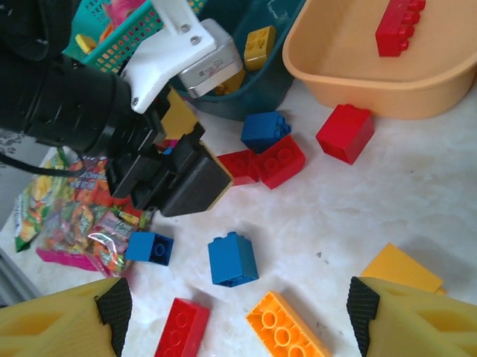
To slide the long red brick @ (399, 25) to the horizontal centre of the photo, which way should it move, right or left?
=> Left
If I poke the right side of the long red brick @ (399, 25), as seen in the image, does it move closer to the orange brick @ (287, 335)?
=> Yes
